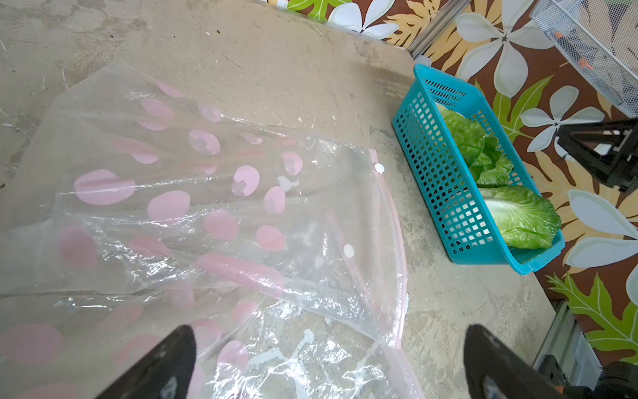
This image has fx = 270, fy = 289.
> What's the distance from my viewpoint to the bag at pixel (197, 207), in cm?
Depth: 28 cm.
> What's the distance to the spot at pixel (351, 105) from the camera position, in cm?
That's 49 cm.
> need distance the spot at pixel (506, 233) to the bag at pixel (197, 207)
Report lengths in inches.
Straight line: 17 in.
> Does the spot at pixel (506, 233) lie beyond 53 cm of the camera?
no
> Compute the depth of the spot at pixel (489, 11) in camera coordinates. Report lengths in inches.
Estimated at 26 in.
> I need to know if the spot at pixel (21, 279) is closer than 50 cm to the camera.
yes
